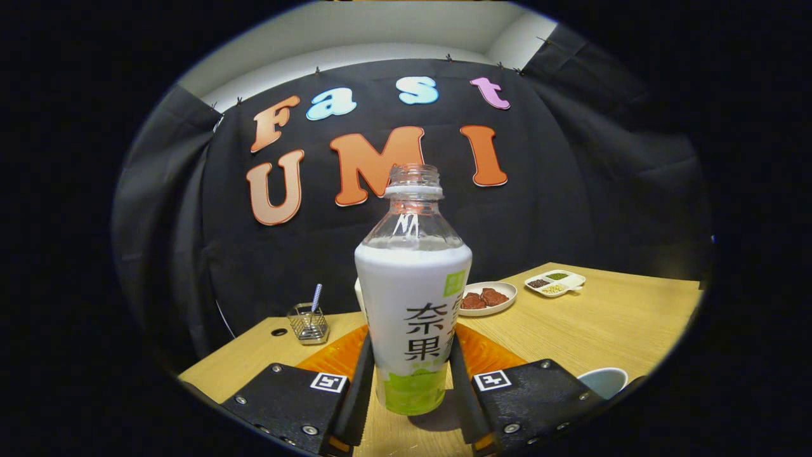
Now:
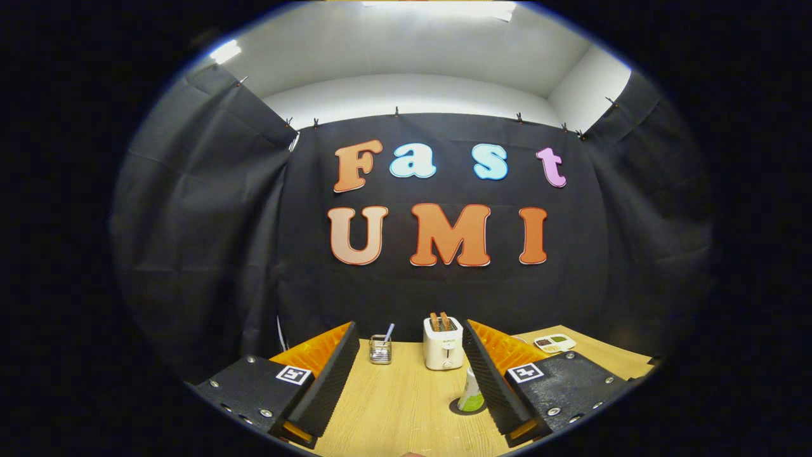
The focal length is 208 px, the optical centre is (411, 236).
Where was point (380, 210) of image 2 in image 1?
[296, 154]
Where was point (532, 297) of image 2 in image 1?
[504, 227]
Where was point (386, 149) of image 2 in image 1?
[304, 100]
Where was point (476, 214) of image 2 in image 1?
[407, 135]
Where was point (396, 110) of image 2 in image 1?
[316, 70]
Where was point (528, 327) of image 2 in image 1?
[509, 269]
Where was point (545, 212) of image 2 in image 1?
[493, 130]
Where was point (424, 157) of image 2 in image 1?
[343, 97]
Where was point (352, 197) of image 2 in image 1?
[268, 152]
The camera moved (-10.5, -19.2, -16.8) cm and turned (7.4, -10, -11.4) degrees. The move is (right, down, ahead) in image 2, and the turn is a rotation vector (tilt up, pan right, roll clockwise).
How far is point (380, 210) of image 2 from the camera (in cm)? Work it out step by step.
Match in image 1: (296, 154)
Lens distortion: too large to triangulate
Depth by eye ≈ 92.1 cm
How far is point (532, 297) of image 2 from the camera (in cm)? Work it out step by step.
Match in image 1: (504, 227)
Lens distortion: too large to triangulate
Depth by eye ≈ 81.8 cm
